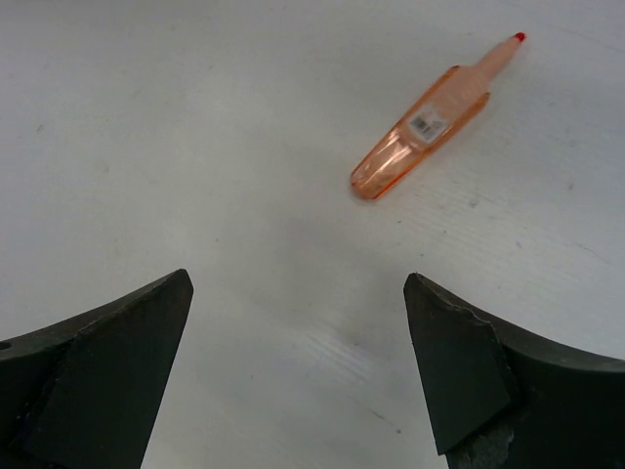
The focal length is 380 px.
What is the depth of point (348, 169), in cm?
22.1
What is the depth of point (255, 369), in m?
0.232
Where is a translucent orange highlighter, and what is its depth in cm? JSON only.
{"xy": [459, 95], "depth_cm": 19.5}
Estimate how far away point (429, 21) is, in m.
0.211
